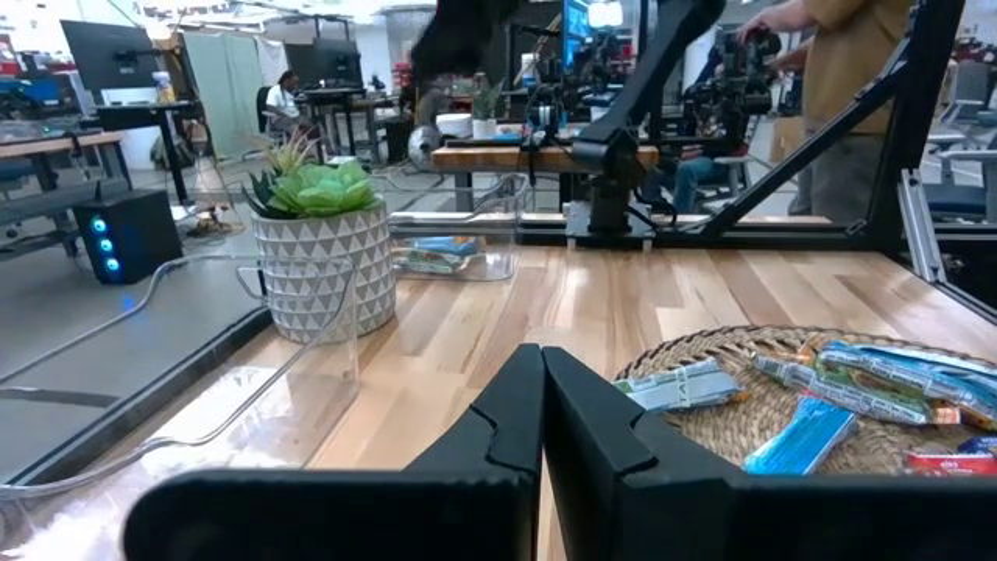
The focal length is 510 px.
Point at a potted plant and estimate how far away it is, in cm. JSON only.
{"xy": [320, 212], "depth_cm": 46.2}
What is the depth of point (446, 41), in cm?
50.4
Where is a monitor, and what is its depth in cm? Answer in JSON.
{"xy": [112, 47], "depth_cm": 363.4}
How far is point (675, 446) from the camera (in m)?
0.064
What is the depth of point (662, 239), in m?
0.734
